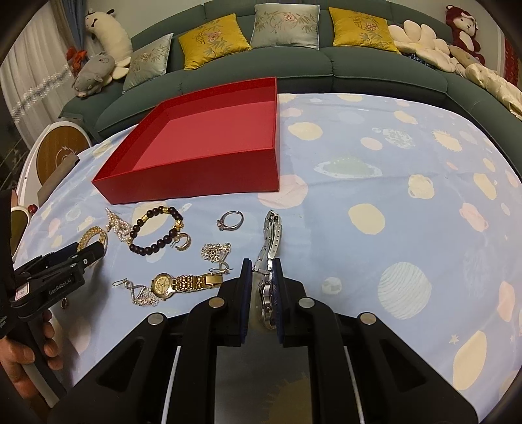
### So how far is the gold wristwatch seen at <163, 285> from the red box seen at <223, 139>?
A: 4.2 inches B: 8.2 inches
B

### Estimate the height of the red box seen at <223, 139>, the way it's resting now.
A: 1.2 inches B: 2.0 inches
B

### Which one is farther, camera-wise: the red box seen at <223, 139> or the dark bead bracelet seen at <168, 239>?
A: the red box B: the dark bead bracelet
A

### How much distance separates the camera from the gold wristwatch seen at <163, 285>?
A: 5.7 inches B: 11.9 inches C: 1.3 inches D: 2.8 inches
A

